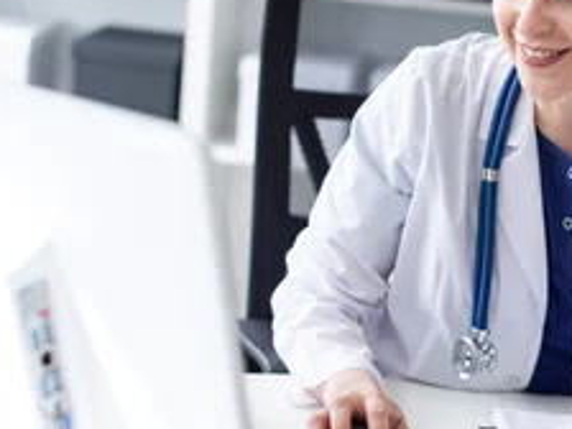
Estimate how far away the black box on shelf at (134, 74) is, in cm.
344.5
